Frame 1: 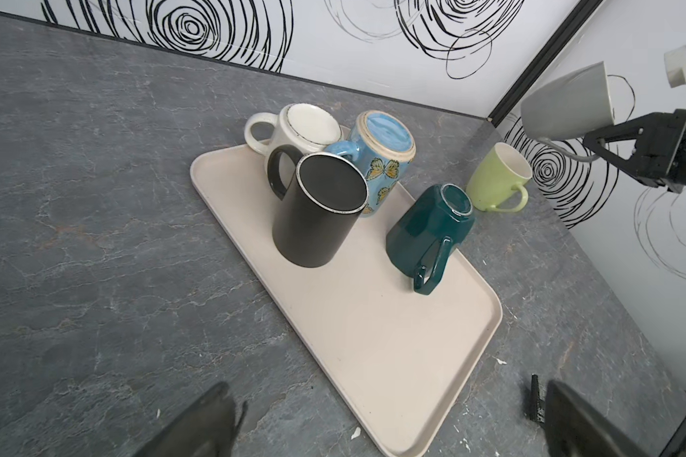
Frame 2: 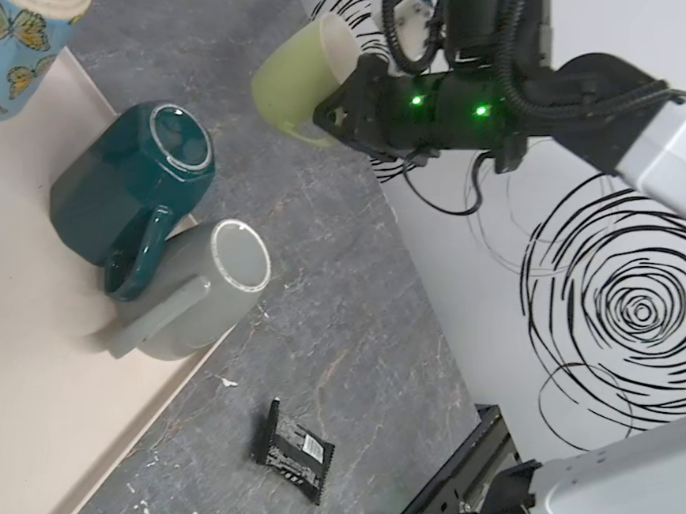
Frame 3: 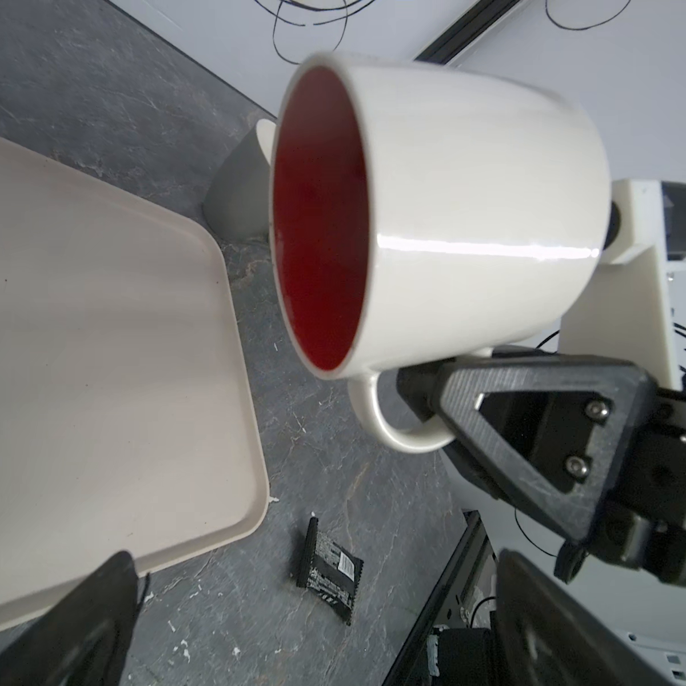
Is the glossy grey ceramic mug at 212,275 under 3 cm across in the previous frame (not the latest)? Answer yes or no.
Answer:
No
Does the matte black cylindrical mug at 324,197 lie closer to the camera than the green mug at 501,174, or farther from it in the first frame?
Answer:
closer
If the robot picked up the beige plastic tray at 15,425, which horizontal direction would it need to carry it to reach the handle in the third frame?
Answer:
right
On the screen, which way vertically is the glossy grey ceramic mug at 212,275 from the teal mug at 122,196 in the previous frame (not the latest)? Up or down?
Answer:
down
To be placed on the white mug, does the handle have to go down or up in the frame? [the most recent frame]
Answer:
up
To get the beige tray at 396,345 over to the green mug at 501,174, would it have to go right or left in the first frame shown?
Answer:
right
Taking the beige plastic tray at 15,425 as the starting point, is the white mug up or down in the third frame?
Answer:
up
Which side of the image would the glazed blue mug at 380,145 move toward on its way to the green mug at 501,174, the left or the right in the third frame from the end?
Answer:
right
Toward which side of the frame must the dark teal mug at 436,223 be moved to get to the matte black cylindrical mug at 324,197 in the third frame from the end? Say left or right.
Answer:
left
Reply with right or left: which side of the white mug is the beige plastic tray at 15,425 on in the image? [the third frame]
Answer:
left
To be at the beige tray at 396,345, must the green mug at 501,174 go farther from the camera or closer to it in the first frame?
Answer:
closer
